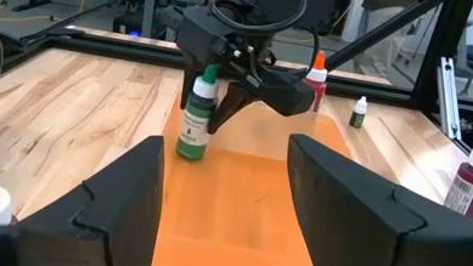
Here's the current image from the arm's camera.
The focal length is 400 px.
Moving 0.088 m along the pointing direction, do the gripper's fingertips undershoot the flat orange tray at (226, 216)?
yep
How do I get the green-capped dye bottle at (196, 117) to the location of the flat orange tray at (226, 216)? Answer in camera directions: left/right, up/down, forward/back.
right by 0.029 m, down by 0.091 m and back by 0.055 m
